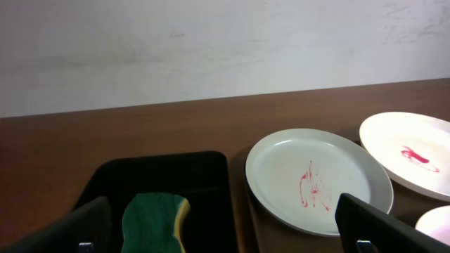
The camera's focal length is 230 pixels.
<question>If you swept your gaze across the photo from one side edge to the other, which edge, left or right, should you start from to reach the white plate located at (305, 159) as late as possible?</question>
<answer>Left.</answer>
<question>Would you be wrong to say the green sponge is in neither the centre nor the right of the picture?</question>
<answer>No.</answer>
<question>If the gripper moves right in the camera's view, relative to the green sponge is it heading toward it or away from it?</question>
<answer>Away from it.</answer>
